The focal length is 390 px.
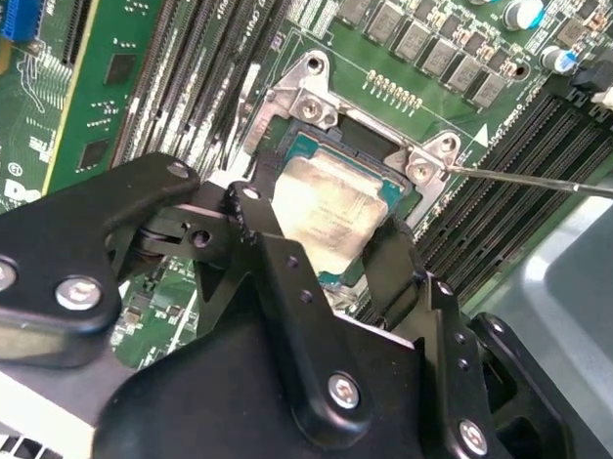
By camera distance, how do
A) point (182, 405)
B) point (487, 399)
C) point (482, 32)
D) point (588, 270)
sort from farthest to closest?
point (588, 270)
point (482, 32)
point (487, 399)
point (182, 405)

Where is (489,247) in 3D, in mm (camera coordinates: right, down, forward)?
(77, 8, 164)

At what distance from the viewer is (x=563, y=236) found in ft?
0.522

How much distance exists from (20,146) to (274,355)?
0.441 ft

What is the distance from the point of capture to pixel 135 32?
10.9 centimetres

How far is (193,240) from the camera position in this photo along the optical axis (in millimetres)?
102

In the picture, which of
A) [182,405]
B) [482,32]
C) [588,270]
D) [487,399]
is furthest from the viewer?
[588,270]

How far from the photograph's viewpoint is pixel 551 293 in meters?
0.153

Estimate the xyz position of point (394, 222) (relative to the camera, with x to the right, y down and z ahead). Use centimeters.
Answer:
(3.3, -0.3, 14.6)

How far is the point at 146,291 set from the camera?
0.176m

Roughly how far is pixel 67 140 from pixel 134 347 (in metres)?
0.122

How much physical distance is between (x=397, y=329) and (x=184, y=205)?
68 millimetres

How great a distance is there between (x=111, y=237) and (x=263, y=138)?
77 millimetres

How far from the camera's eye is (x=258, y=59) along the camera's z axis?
126mm

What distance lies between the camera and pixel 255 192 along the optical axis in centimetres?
11.4

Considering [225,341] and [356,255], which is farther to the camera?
[356,255]

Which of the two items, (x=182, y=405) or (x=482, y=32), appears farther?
(x=482, y=32)

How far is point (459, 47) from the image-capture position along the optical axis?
0.408 ft

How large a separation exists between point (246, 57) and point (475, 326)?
109 millimetres

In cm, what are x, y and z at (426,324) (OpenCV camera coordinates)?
(3.1, 2.4, 9.9)

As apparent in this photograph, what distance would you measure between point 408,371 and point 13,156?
156 millimetres

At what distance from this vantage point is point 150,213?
0.089 meters

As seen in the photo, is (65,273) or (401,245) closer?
(65,273)
